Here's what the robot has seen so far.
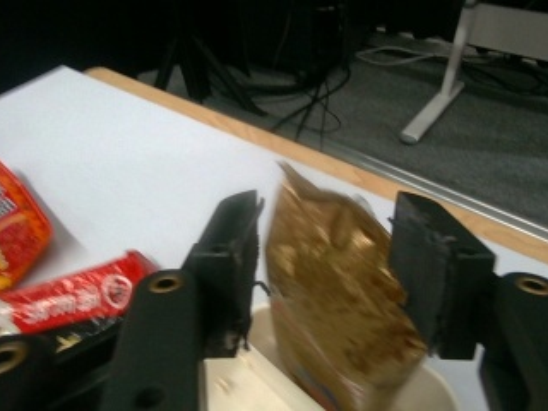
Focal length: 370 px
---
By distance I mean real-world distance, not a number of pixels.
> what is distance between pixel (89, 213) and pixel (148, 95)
26.1 centimetres
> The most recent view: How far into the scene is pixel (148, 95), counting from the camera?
59.9 centimetres
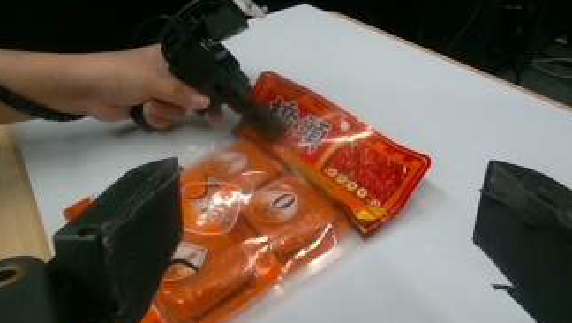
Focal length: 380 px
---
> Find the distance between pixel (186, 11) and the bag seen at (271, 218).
21.1 centimetres
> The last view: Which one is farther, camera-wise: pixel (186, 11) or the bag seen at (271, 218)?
Pixel (186, 11)
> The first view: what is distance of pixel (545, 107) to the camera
146.7 centimetres
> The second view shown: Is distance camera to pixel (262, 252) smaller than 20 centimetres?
No
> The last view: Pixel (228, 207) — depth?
30.0 centimetres
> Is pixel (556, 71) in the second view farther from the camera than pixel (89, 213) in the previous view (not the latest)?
Yes
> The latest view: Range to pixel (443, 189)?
32.8 centimetres
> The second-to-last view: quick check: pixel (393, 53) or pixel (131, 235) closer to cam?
Pixel (131, 235)
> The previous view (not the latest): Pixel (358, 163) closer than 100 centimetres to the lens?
No
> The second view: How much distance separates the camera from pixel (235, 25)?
33.2 centimetres
